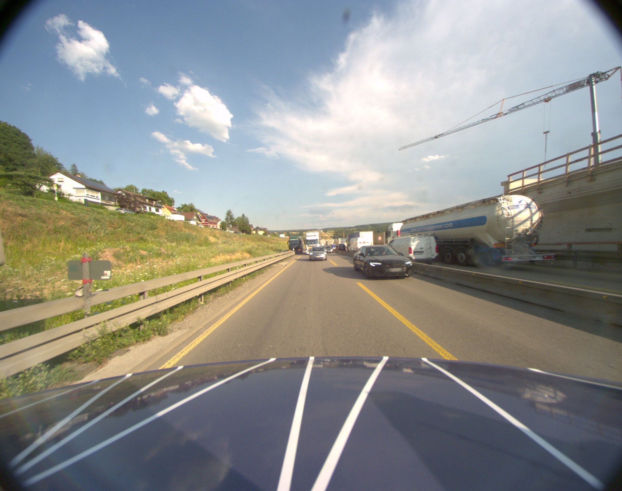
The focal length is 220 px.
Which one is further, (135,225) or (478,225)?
(135,225)

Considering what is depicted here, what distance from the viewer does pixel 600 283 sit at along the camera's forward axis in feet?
25.2

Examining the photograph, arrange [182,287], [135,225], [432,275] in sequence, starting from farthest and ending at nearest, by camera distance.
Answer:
[135,225] > [432,275] > [182,287]

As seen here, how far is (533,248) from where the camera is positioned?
32.6ft

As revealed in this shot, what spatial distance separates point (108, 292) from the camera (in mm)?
6224

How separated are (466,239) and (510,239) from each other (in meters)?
2.46

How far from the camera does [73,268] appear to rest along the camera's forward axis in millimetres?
2715

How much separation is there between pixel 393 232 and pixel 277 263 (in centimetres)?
1347

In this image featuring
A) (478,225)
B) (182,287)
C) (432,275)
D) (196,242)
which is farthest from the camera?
(196,242)

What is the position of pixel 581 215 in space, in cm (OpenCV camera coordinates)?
(1668, -199, 1352)

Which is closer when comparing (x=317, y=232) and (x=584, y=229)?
(x=584, y=229)

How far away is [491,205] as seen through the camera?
11.1 meters

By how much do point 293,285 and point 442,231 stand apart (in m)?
11.5

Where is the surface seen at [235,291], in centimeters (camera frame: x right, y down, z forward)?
(-281, 159, 802)

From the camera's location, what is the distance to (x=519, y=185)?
56.6 ft

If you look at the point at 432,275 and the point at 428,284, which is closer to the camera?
the point at 428,284

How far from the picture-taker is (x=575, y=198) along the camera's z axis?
12.9m

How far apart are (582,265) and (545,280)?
273 inches

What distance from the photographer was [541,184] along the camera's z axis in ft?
48.8

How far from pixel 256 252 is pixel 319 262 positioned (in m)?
11.5

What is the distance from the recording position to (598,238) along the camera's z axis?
12.7m

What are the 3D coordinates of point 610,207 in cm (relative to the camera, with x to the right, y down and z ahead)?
(1672, -229, 1225)

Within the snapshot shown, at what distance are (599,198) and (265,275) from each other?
19.0 metres
